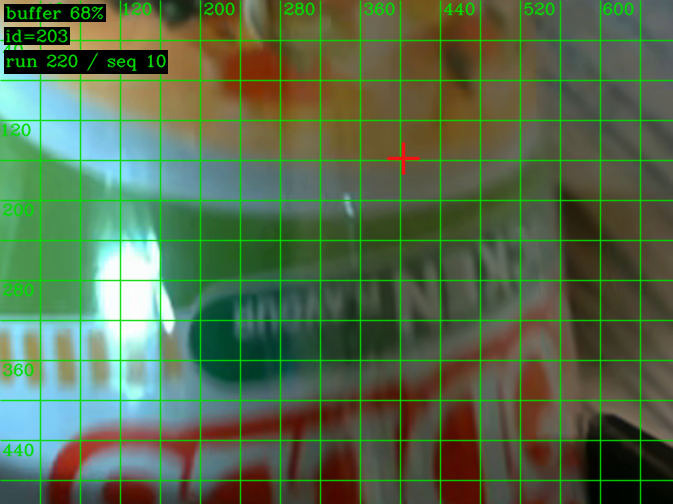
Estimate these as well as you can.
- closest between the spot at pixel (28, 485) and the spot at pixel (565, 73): the spot at pixel (28, 485)
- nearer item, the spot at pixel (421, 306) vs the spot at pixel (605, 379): the spot at pixel (421, 306)
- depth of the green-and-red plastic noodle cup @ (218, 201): 0.06 metres
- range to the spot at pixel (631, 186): 0.12 metres
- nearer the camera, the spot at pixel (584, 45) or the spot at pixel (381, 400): the spot at pixel (381, 400)
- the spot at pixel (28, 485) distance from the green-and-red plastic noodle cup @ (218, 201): 0.03 metres
